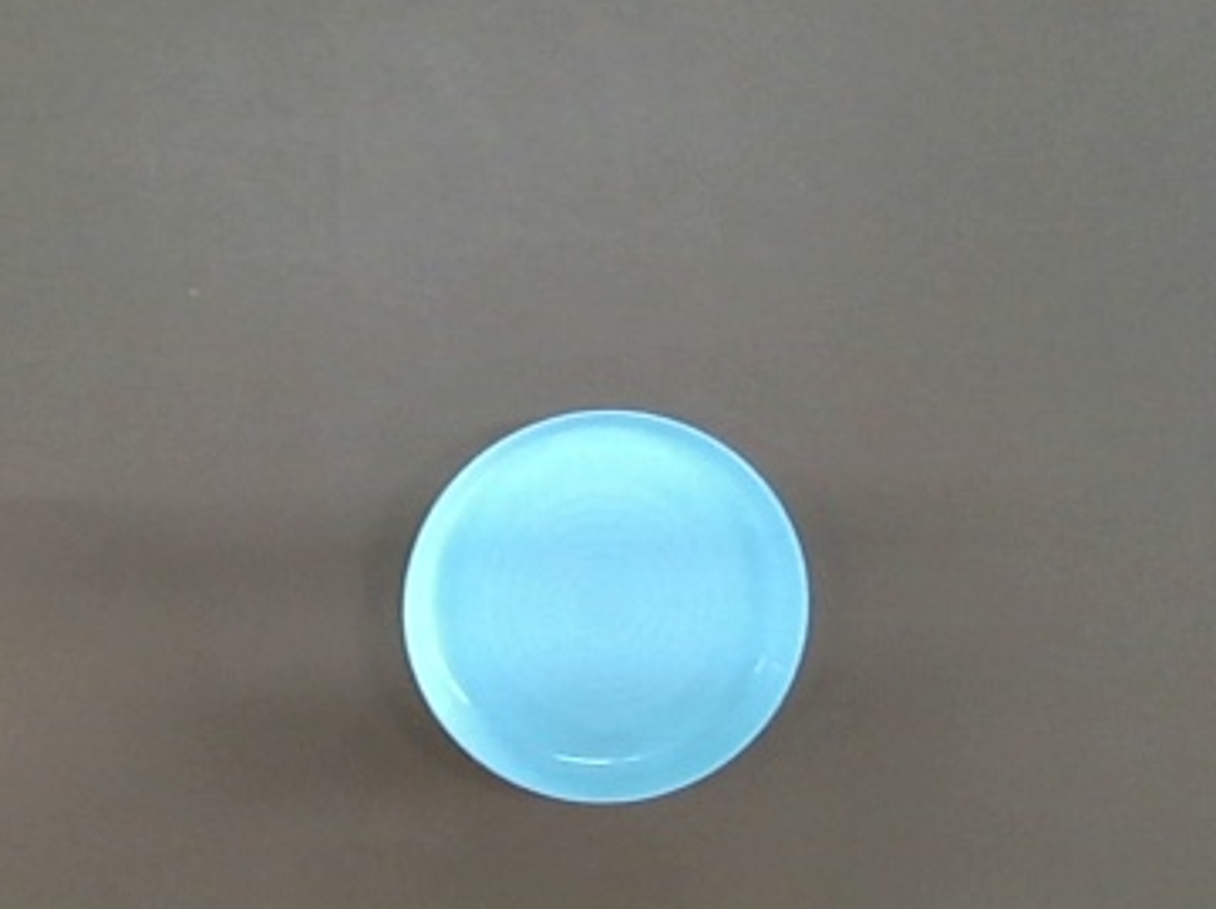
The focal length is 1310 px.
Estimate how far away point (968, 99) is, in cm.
57.4
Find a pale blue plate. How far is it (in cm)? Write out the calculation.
Location: (604, 577)
Edges: (465, 748), (749, 464)
Apparent span = √((749 - 465)² + (748 - 464)²) = 402 px
Physical span ≈ 18.6 cm
Distance from the camera = focal length · physical span / apparent span = 1310 · 18.6 / 402 = 60.6 cm
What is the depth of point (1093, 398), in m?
0.596
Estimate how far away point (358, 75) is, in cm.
57.4
